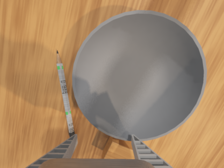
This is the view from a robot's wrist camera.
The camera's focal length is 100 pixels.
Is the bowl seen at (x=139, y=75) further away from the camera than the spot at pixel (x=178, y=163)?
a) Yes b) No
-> b
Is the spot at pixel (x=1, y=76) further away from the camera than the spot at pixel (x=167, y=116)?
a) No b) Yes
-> b
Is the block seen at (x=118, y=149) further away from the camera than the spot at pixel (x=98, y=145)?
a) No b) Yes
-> a
